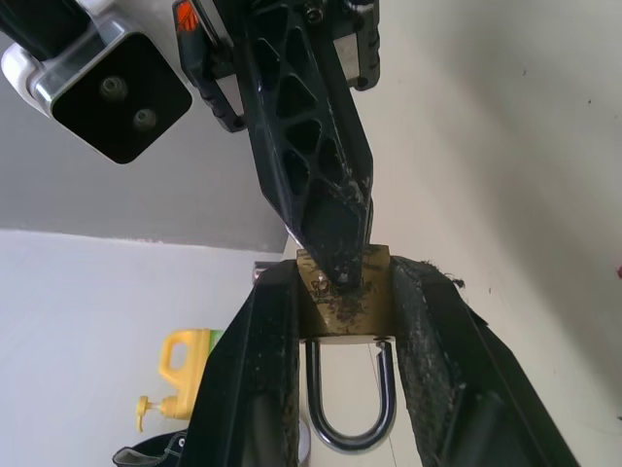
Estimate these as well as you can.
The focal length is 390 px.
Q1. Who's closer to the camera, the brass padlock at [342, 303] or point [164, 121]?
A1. brass padlock at [342, 303]

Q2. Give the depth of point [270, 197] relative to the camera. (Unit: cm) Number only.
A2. 8.9

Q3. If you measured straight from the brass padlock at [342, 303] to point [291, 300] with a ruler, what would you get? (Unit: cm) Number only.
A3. 1.5

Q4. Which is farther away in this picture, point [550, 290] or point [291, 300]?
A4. point [550, 290]

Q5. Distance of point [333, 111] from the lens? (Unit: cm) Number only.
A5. 9.0

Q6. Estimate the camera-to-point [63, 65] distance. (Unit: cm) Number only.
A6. 11.5

